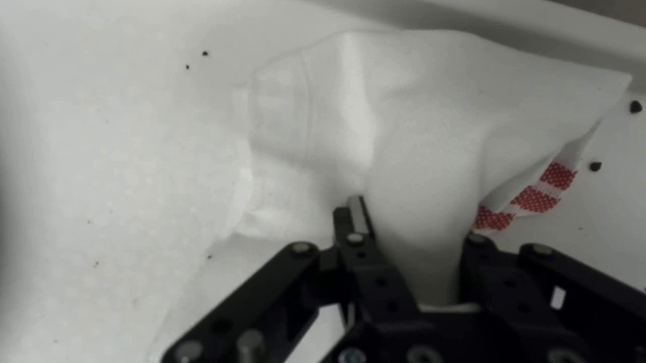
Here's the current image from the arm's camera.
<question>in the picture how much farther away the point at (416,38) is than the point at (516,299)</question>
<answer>about 5.6 centimeters</answer>
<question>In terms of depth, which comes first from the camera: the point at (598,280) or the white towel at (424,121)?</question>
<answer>the point at (598,280)</answer>
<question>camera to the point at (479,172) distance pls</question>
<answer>about 13.6 centimeters</answer>
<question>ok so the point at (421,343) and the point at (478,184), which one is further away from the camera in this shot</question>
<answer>the point at (478,184)</answer>
